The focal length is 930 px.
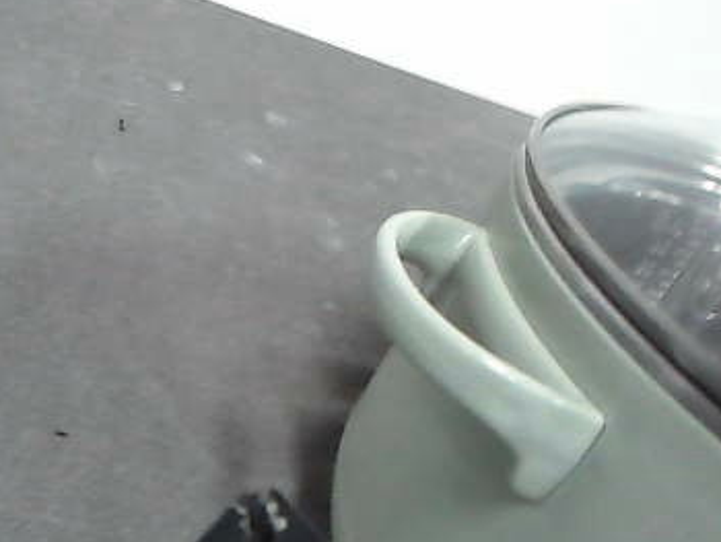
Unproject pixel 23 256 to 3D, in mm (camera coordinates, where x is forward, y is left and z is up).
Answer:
(358, 132, 6)

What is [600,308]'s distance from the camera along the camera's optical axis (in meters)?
0.199

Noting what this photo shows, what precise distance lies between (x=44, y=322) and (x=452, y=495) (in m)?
0.174

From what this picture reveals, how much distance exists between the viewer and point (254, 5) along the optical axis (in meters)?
0.752

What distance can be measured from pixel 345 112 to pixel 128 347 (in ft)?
1.131

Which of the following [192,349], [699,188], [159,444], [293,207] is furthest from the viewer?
[293,207]

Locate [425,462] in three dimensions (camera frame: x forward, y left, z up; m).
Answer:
(0.243, -0.017, -0.050)

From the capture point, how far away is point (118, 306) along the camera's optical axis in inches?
14.09

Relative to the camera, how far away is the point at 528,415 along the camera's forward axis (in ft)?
0.648

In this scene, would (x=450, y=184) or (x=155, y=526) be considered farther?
(x=450, y=184)

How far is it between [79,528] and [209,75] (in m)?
0.396

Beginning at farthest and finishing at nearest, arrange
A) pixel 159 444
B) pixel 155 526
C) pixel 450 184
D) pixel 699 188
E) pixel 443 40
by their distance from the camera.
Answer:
pixel 443 40
pixel 450 184
pixel 699 188
pixel 159 444
pixel 155 526

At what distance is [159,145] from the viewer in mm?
490

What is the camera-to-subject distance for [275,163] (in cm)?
53.0

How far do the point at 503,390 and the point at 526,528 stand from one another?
35mm

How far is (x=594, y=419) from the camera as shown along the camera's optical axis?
194mm

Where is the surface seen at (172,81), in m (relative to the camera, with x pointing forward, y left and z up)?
(0.569, 0.115, 0.115)

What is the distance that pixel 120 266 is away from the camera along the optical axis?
0.380 metres

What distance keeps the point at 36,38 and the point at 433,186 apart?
25.5 cm

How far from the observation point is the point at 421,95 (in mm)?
739

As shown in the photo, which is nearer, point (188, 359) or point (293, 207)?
point (188, 359)

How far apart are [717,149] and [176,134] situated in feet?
0.924

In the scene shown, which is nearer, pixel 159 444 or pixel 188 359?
pixel 159 444
